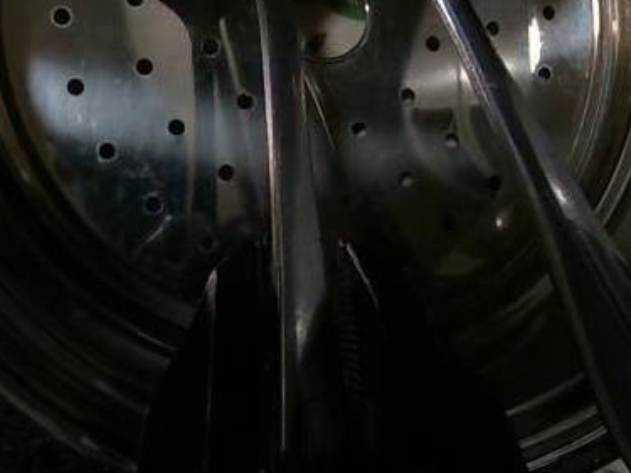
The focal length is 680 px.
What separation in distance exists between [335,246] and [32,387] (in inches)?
2.42

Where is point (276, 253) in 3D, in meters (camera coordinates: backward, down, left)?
(-0.093, 0.002, 0.005)

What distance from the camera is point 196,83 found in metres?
0.149

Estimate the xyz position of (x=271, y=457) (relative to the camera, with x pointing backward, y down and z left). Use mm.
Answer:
(-73, 22, 5)

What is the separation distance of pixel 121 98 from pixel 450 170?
0.081 m

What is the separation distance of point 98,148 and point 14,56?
0.090 feet

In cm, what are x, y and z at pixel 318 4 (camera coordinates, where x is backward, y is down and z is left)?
(-15.6, -5.5, -0.1)

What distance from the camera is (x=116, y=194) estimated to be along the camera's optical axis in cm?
15.0

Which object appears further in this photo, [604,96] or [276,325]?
[604,96]

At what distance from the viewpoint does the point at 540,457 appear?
128 millimetres

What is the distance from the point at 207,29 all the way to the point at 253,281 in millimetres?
77

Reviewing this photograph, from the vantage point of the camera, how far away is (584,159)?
174 mm

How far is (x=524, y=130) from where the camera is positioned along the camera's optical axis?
135 mm

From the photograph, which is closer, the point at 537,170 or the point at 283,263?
the point at 283,263

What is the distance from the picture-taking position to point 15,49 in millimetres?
141

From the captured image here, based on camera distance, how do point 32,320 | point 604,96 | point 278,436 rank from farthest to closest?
point 604,96, point 32,320, point 278,436

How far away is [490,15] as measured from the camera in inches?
6.84

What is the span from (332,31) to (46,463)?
0.125 metres

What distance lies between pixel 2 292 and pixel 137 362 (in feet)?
0.094

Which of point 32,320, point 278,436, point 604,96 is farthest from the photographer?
point 604,96

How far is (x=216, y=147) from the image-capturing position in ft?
0.499

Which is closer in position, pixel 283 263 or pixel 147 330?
pixel 283 263

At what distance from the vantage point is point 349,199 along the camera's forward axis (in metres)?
0.165
